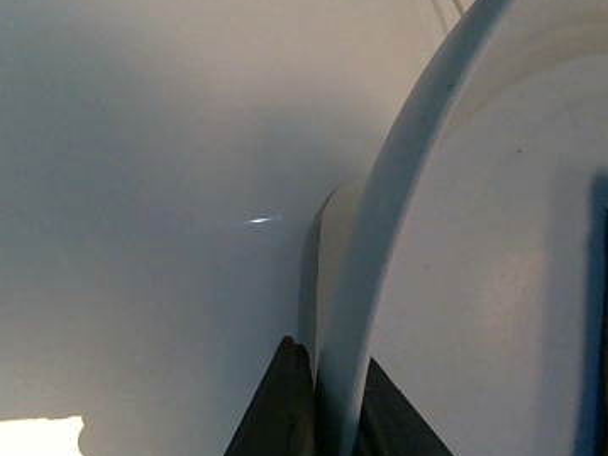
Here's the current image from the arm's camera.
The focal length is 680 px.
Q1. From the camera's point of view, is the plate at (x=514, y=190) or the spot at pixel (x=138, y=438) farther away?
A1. the spot at pixel (x=138, y=438)

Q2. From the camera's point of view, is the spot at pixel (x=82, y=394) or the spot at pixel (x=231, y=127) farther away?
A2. the spot at pixel (x=231, y=127)

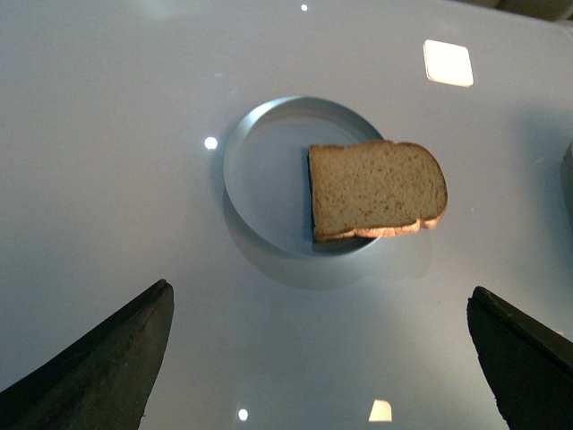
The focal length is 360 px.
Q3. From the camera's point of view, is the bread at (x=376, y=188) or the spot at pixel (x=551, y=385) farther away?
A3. the bread at (x=376, y=188)

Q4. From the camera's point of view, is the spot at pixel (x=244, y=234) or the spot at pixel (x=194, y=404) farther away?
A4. the spot at pixel (x=244, y=234)

